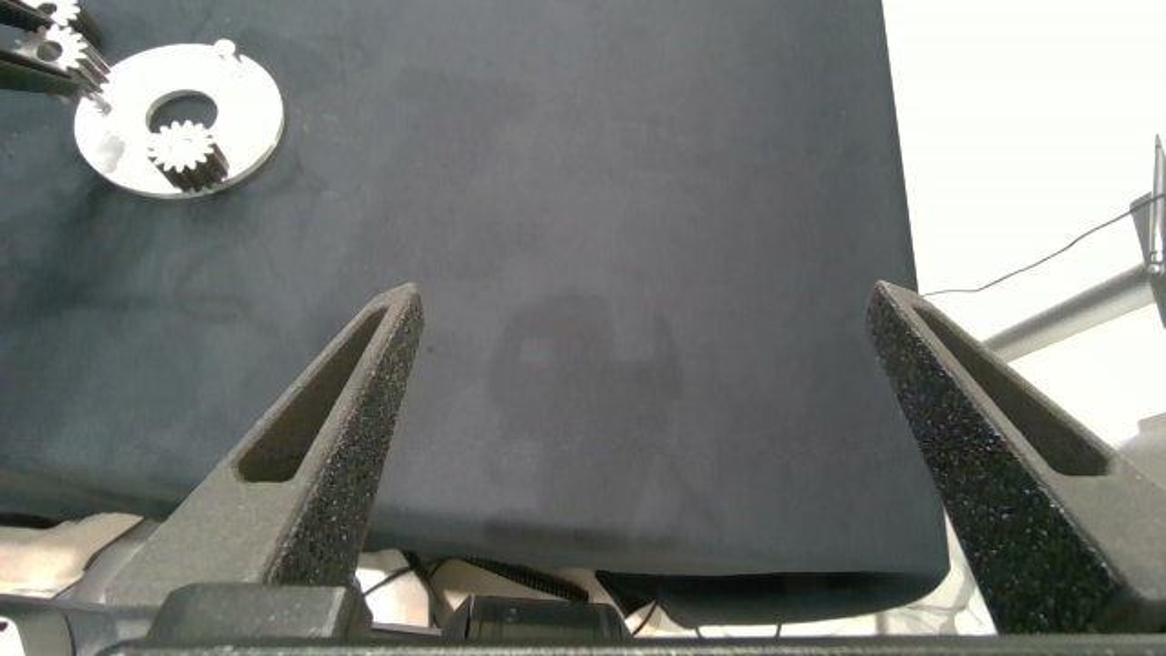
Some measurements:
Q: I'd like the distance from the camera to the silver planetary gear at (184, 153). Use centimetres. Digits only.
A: 39.2
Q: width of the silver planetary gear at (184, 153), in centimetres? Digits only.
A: 3.8
